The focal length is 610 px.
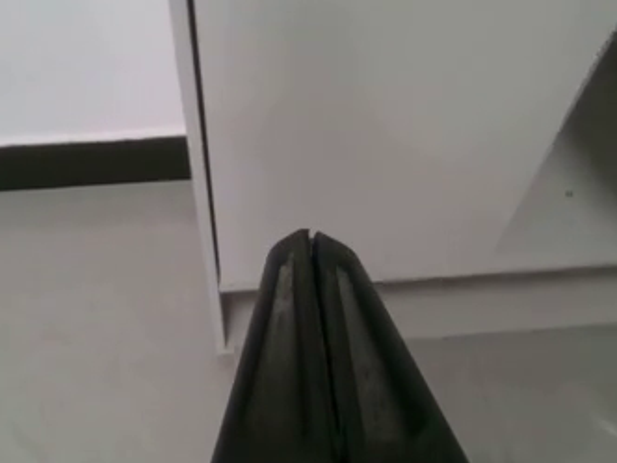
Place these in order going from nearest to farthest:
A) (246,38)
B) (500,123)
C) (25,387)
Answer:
(246,38)
(500,123)
(25,387)

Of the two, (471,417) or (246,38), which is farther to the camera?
(471,417)

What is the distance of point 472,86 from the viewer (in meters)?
0.32

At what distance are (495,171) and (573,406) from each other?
0.26m

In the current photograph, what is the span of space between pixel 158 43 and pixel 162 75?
0.03 meters

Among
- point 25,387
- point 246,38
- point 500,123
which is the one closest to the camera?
point 246,38

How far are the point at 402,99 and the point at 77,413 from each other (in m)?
0.35

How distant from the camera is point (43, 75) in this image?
0.51 metres

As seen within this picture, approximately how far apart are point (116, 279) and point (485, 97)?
1.196 feet

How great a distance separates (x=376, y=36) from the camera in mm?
285

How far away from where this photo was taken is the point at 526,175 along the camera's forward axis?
0.38m

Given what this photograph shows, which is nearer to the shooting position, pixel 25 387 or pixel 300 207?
pixel 300 207

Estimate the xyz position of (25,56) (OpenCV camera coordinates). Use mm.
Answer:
(-235, -144, 496)

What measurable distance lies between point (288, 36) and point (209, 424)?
32.0 centimetres

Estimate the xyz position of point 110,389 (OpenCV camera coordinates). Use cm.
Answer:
(-16.5, 13.1, 48.4)

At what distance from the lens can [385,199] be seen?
1.225ft

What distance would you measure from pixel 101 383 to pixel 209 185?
0.781 ft

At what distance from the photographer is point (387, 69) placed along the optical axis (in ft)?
0.99

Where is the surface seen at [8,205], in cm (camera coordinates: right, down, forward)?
(-29.8, -2.6, 58.2)

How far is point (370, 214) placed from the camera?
0.38m

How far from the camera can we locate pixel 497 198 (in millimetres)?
389

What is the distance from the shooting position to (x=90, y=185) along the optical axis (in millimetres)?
597
